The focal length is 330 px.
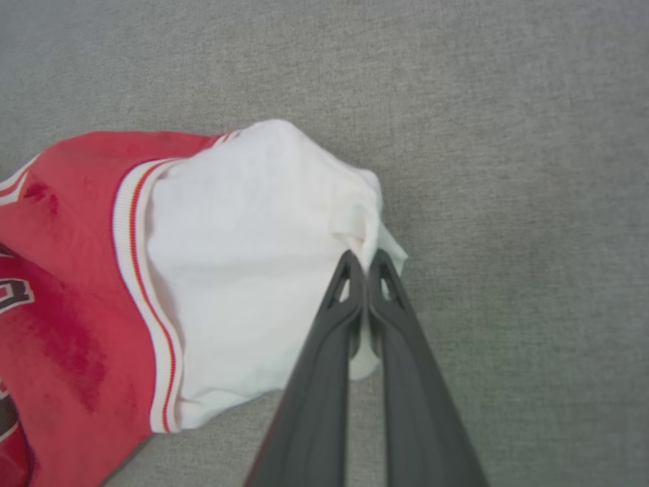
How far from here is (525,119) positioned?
0.129 metres

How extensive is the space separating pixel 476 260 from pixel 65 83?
28.2cm

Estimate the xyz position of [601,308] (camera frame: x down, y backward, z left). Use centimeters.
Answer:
(2.5, -11.3, -10.5)

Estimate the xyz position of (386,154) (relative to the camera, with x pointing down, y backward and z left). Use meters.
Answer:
(-0.040, -0.145, -0.028)

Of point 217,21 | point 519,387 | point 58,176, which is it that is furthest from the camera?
point 217,21

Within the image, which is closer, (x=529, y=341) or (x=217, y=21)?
(x=529, y=341)

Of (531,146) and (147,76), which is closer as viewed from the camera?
(531,146)

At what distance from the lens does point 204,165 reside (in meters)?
0.133

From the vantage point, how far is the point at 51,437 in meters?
0.169

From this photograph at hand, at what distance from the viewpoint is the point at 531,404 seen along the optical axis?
0.118 meters

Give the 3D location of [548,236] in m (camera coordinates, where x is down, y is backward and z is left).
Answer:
(-0.003, -0.121, -0.089)

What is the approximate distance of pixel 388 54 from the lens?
153 mm

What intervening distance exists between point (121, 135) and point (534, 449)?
0.231m

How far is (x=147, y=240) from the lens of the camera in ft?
0.454

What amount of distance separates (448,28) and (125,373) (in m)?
0.224

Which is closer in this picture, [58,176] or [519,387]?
[519,387]

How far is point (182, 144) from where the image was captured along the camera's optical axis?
0.167 meters

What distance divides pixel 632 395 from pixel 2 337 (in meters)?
0.275

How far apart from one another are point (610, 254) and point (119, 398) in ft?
0.739

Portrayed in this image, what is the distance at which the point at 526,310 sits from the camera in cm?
12.1

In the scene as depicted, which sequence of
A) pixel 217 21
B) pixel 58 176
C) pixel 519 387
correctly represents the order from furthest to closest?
pixel 217 21, pixel 58 176, pixel 519 387

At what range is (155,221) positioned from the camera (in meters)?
0.137

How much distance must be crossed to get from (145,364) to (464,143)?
0.174 m
